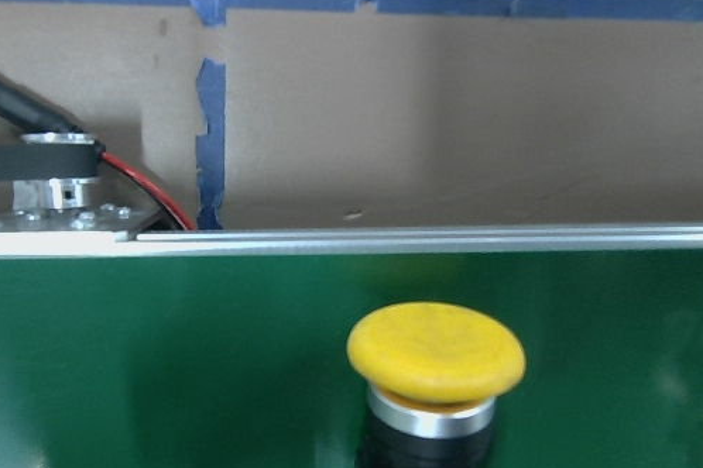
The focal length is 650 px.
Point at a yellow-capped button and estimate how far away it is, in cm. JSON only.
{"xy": [429, 353], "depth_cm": 14.8}
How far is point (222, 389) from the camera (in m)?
0.17
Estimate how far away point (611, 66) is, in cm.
23.1
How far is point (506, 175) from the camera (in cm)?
23.8
